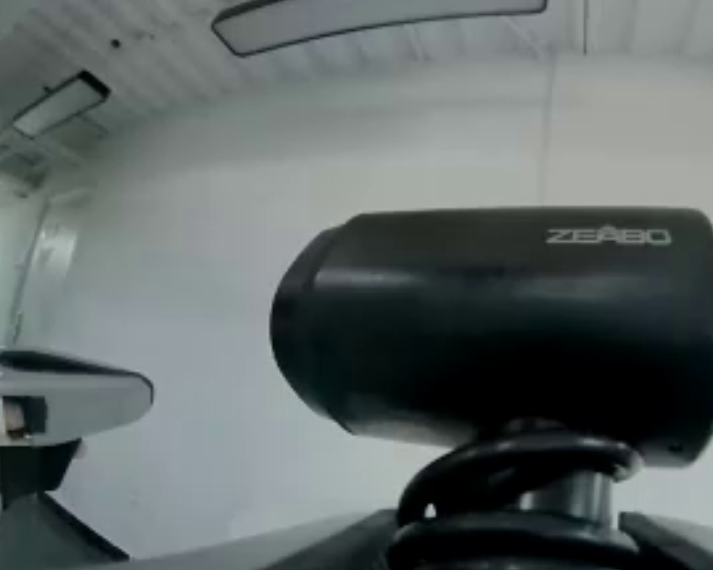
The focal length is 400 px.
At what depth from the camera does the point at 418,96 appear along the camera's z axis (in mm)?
1724

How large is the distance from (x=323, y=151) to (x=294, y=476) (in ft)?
4.413

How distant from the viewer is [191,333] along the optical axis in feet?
6.171

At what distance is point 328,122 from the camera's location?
1.916m

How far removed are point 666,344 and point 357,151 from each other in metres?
1.791

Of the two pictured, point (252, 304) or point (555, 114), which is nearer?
point (555, 114)

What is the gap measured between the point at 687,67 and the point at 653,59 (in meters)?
0.153

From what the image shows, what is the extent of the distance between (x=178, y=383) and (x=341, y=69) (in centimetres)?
167.0

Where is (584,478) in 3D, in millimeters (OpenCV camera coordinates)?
(49, 45, 74)

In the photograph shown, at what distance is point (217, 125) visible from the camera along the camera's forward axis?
235.8cm

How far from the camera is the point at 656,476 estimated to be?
32.86 inches

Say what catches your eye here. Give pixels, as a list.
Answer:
- cord (516, 547)

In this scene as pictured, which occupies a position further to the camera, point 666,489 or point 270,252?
point 270,252

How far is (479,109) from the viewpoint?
5.087 ft

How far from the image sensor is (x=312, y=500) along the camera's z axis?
134.8 centimetres

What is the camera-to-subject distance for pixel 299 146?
194.5 centimetres

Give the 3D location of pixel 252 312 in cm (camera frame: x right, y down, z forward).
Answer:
(-43.0, 10.9, 173.6)

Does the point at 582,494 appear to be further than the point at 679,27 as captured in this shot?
No
